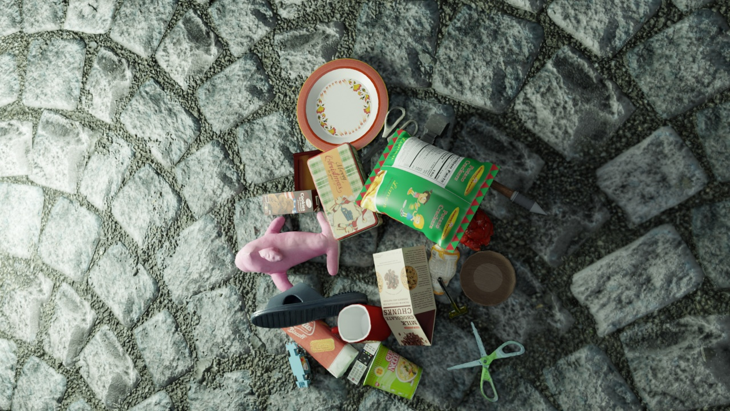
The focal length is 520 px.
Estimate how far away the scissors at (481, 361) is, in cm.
111.9
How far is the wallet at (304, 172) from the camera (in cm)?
126.2
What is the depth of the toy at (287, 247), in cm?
121.1
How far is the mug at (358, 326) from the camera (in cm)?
115.3
